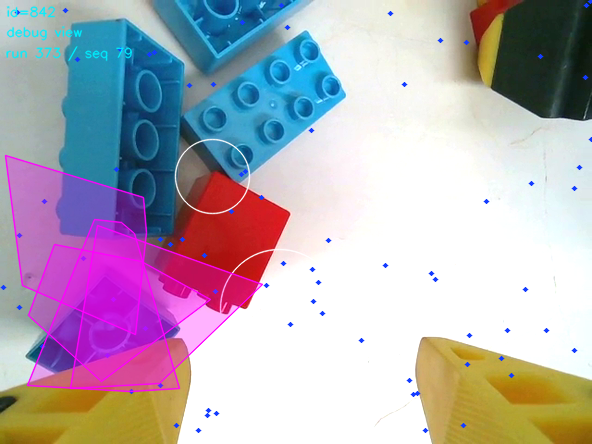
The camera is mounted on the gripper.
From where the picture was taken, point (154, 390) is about 75 millimetres away.
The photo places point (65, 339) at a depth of 116 millimetres.
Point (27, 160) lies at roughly 124 millimetres from the camera.
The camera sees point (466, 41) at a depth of 213 millimetres.
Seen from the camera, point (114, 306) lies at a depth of 126 millimetres.
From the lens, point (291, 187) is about 168 millimetres away.
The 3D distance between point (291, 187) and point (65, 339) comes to 104 millimetres.
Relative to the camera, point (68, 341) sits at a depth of 117 millimetres.
